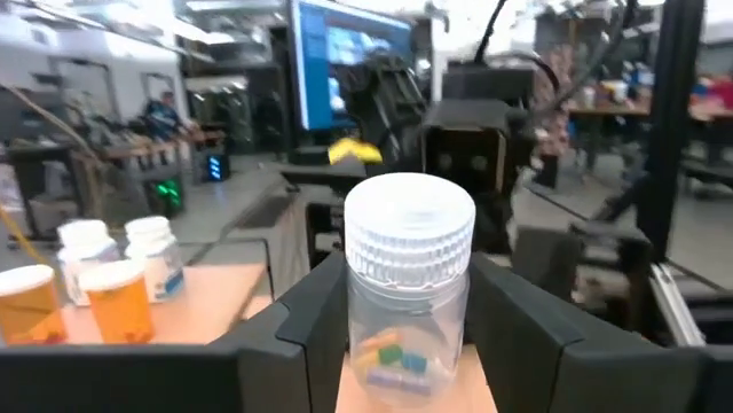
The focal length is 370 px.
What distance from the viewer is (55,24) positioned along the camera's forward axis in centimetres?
420.1

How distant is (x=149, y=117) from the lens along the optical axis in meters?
4.851

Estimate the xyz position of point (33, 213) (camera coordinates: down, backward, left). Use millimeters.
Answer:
(34, -3520, 3222)

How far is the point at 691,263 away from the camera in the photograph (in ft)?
8.771

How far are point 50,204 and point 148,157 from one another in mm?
1063

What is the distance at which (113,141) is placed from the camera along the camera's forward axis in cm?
397.1

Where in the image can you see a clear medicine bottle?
(407,291)

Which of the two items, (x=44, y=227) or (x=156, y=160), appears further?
(x=156, y=160)

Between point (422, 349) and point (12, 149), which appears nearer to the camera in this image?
point (422, 349)

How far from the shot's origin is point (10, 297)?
11.48 inches

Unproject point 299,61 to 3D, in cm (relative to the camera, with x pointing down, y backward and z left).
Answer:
(-46.9, -116.6, 22.1)

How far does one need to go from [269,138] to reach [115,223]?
2.545 metres

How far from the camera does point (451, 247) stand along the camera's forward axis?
0.086 metres

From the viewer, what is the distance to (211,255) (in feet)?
10.136

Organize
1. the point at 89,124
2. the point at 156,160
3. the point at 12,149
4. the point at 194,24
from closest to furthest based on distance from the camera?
the point at 12,149, the point at 89,124, the point at 156,160, the point at 194,24

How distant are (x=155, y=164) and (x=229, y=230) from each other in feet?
5.196

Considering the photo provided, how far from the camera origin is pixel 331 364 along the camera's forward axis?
81 mm

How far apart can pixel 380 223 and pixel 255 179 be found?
19.906ft
